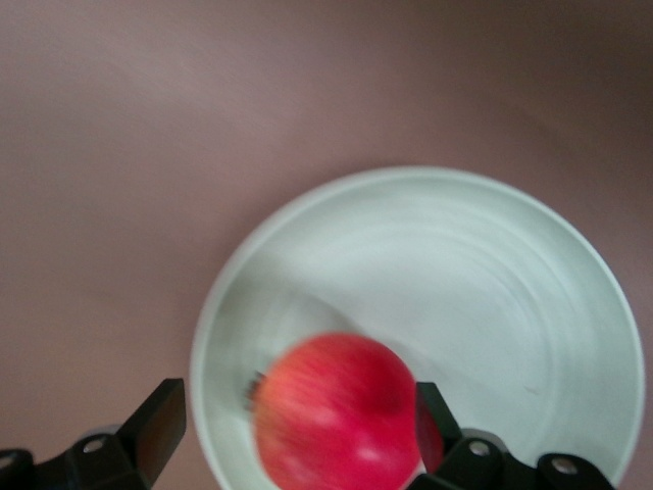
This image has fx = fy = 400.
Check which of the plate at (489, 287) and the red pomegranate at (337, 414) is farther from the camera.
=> The more distant is the plate.
